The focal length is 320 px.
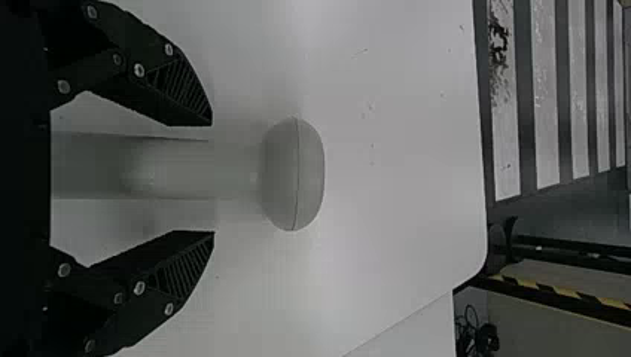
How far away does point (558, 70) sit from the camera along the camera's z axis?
2877 millimetres

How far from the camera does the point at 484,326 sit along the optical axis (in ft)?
6.47

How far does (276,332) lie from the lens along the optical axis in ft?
0.79

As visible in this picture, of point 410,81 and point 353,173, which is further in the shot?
point 410,81

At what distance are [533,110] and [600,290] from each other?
1389 millimetres

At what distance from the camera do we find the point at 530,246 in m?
2.32

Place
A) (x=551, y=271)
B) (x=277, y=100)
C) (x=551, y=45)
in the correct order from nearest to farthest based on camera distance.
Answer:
1. (x=277, y=100)
2. (x=551, y=271)
3. (x=551, y=45)

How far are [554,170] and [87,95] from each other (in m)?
3.40

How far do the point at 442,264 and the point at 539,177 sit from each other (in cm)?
271.9

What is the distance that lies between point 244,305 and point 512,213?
2.49 metres

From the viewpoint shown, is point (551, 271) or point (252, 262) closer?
point (252, 262)

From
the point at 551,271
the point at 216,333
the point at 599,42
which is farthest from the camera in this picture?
the point at 599,42

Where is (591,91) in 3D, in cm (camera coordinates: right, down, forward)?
(296.3, -93.8, 350.4)

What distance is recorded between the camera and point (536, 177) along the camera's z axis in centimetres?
254.1

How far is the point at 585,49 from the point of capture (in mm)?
3378

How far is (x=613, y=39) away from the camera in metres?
4.14

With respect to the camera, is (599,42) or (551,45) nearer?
(551,45)

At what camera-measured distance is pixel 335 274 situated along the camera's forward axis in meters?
0.28

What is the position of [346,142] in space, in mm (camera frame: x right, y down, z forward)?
(22, -31, 286)

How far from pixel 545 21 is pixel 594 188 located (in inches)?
80.59

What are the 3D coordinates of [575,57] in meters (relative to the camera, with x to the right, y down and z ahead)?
(2.513, -1.186, 3.163)

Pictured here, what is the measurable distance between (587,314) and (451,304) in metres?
0.91

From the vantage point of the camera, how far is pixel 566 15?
2998 millimetres
